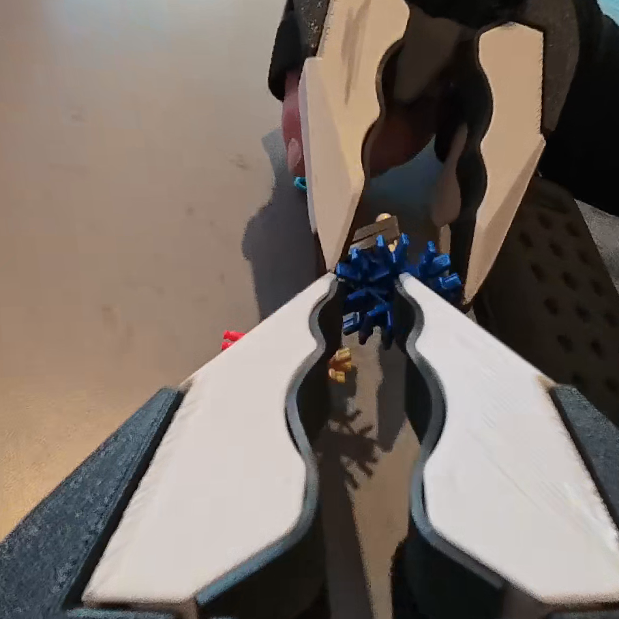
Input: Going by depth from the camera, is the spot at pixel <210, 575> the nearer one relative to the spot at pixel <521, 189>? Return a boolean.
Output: True
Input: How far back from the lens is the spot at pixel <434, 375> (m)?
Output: 0.095 metres.
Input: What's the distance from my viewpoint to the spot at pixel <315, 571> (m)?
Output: 0.075 metres.
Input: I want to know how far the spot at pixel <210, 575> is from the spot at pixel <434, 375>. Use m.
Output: 0.049 metres.
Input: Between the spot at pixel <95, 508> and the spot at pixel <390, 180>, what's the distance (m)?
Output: 0.271 metres.
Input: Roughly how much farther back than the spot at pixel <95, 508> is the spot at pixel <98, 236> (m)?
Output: 0.161 metres.
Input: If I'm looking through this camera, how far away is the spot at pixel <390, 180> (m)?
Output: 0.316 metres.
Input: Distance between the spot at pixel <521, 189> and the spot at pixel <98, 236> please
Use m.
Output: 0.166 metres.
